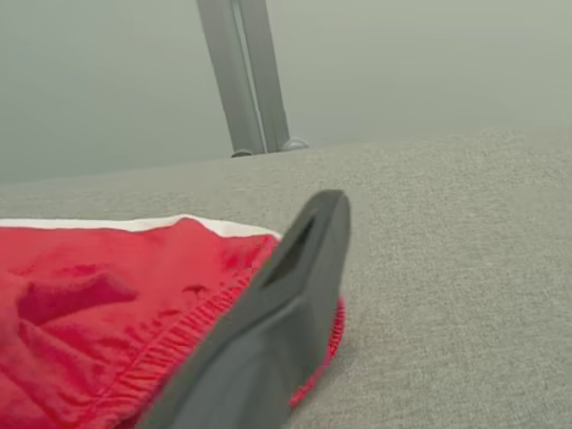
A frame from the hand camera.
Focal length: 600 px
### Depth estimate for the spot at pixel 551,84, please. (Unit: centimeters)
Approximately 73.9 centimeters

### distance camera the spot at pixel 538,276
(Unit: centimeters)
Approximately 30.7 centimeters

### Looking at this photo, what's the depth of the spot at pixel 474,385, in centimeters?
Approximately 25.8 centimeters

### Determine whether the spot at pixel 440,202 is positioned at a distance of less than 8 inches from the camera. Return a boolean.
False

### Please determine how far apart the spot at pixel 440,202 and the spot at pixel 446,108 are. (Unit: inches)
Approximately 16.6 inches

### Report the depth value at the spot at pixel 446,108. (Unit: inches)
Approximately 30.4 inches

